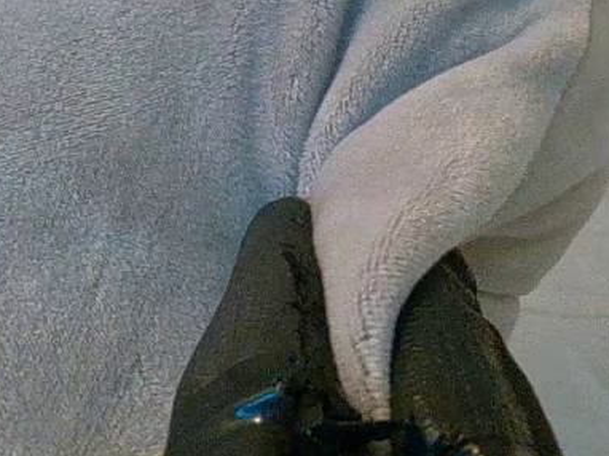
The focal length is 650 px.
Question: I want the one farther from the camera, the pillow at (x=96, y=160) or the surface at (x=378, y=228).
Answer: pillow at (x=96, y=160)

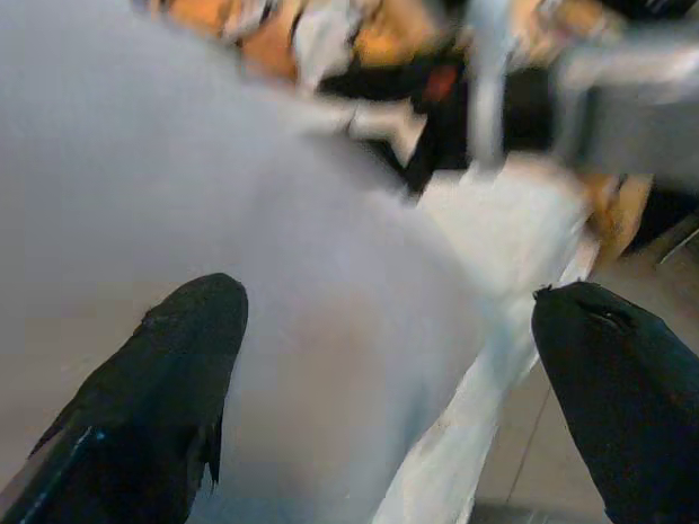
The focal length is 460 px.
Question: I want the one farther from the camera, the surface at (x=196, y=438) or the surface at (x=695, y=156).
Answer: surface at (x=695, y=156)

